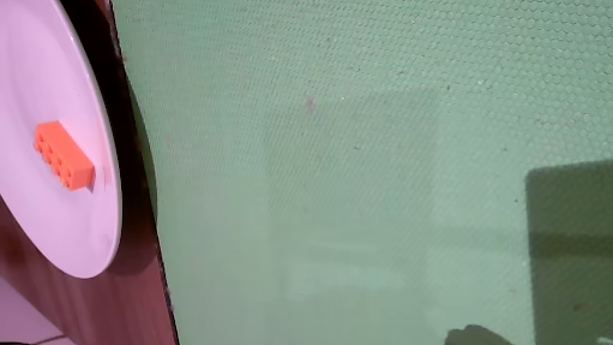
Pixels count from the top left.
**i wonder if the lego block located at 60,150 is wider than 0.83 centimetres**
Yes

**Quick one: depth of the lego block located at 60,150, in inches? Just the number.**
8.8

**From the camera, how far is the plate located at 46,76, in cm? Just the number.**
22.8

